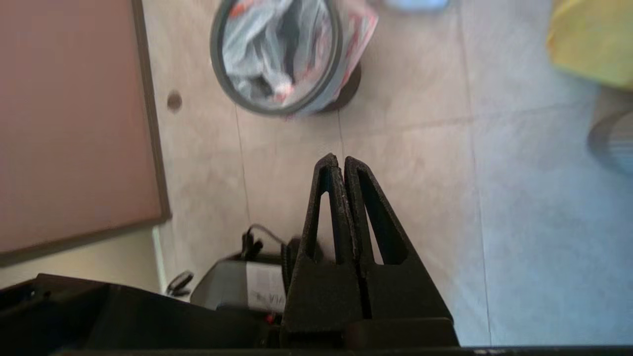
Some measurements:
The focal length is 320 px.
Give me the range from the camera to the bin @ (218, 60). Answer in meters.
0.594 meters.
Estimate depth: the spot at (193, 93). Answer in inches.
37.9 inches.
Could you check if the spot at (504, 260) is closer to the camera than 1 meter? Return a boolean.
True
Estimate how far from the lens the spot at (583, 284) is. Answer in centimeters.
64.6 centimeters.
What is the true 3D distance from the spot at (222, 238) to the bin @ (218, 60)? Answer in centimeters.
57.0 centimeters.
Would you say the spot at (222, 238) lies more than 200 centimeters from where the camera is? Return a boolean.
False
